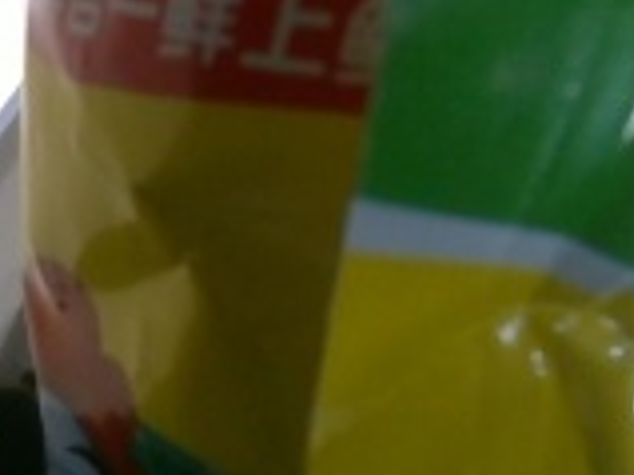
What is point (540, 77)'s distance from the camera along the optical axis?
0.185ft

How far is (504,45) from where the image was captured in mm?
55

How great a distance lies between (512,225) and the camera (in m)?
0.059

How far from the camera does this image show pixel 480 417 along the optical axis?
0.062 metres

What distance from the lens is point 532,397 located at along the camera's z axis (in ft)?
0.209

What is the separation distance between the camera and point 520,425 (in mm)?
64

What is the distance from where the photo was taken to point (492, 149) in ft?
0.187

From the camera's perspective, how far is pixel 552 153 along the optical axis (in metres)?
0.059

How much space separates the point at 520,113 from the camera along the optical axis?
57 mm
